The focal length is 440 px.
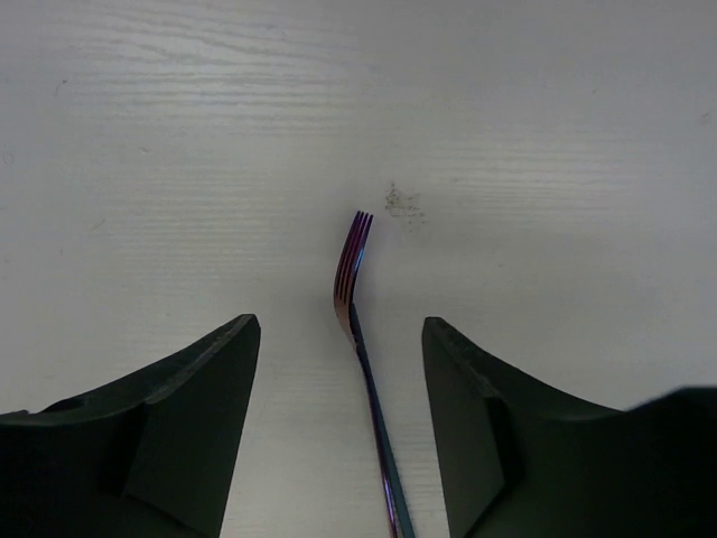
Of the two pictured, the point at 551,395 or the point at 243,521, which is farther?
the point at 243,521

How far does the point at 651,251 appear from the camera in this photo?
20.7cm

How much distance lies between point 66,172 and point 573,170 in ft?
0.723

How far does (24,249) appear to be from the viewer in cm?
19.1

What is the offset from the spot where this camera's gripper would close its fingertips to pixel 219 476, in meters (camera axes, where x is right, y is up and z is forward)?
(-0.028, -0.033, -0.040)

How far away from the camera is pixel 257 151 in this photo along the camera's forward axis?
18.6 centimetres

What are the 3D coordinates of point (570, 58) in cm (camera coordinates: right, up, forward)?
(9.1, 9.1, 18.2)

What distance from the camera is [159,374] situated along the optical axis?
92 mm

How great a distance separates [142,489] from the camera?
0.230 feet

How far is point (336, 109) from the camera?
0.183 m

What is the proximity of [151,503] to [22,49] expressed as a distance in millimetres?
188

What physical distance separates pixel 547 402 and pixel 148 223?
0.574 ft

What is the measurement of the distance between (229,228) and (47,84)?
91mm

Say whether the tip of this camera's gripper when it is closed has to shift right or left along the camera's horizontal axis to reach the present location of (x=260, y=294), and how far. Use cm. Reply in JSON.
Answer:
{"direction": "left", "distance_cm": 3.7}

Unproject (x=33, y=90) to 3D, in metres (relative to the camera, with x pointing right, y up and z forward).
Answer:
(-0.130, 0.075, 0.175)

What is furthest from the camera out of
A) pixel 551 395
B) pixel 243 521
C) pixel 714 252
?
pixel 243 521

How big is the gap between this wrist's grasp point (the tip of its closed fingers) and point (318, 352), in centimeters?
6.6

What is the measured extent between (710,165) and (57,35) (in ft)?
0.932

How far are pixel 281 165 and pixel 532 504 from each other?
159mm

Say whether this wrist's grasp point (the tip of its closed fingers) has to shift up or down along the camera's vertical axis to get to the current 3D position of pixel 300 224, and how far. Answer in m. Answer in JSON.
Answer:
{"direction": "up", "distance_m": 0.040}

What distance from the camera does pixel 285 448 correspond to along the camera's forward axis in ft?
0.735

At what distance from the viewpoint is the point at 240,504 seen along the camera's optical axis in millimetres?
232

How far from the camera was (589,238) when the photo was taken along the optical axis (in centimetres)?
20.3

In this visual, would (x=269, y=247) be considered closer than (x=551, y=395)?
No

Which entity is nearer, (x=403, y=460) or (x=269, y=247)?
(x=269, y=247)

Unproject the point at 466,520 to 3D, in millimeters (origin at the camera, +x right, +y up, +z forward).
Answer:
(23, -51, 90)

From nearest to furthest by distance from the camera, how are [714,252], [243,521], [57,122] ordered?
[57,122] < [714,252] < [243,521]
